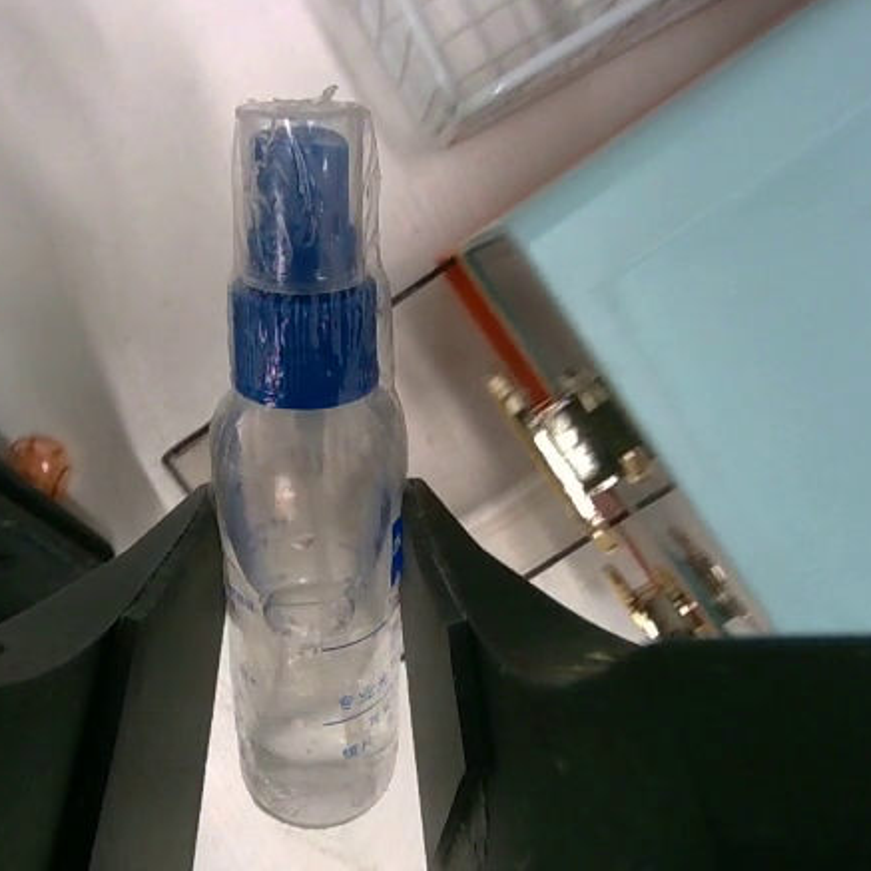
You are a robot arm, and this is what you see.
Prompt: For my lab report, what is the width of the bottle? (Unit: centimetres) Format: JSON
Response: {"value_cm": 3.2}

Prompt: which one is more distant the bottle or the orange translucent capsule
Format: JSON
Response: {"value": "orange translucent capsule"}

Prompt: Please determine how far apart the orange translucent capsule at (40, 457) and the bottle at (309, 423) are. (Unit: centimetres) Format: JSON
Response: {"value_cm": 17.0}

